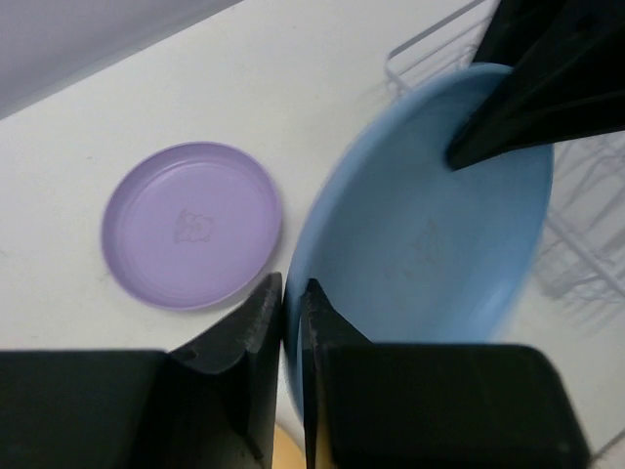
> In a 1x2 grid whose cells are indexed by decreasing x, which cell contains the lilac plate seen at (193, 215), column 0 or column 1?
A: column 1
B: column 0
A
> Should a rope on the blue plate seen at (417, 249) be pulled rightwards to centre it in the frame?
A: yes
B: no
B
